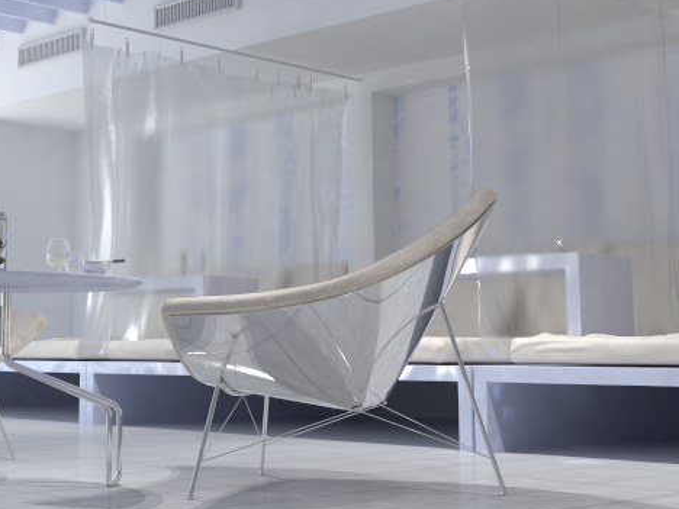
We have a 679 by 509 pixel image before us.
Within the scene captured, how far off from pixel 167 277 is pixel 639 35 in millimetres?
2543

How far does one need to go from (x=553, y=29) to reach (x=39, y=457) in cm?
259

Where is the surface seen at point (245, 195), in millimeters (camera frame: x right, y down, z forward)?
(-507, -322, 6954)

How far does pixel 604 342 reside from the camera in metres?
4.32

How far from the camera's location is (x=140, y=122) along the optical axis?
21.0 feet

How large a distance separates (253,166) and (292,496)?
4020 mm

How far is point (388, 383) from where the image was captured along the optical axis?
324 cm

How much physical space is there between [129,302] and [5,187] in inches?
124

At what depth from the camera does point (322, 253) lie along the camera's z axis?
745cm

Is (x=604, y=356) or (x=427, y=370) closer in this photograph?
(x=604, y=356)

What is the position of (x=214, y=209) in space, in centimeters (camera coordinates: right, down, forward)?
(-66, -23, 670)

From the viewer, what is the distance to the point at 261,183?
7.01m

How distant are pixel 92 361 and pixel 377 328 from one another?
3.27 metres

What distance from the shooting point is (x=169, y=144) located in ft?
21.5

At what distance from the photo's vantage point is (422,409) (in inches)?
287

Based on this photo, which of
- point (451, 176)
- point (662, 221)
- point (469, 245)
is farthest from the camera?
point (451, 176)

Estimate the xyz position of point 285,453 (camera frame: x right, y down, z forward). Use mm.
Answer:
(-191, 683, 4483)

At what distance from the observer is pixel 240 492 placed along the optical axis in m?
3.21

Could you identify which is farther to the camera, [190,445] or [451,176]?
[451,176]

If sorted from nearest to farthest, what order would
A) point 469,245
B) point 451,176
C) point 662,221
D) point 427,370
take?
1. point 469,245
2. point 427,370
3. point 662,221
4. point 451,176

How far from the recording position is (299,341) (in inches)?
117

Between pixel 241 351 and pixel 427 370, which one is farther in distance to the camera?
pixel 427 370

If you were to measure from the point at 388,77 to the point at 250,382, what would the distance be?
15.3 feet
